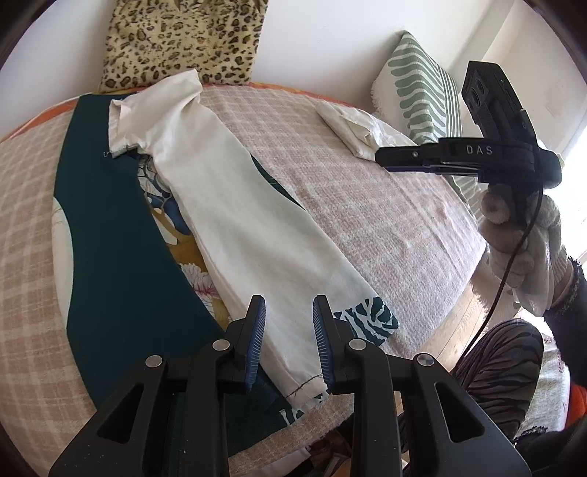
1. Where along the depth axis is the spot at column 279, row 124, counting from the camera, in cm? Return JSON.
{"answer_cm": 34.7}
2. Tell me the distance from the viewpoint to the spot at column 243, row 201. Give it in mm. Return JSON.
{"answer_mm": 203}
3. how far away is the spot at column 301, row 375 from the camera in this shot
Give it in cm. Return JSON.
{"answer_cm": 12.6}
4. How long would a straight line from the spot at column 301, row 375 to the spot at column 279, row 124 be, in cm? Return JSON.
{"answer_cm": 36.2}
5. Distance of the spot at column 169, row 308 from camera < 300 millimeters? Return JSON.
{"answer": true}
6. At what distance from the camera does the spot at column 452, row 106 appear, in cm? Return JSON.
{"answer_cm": 72.4}
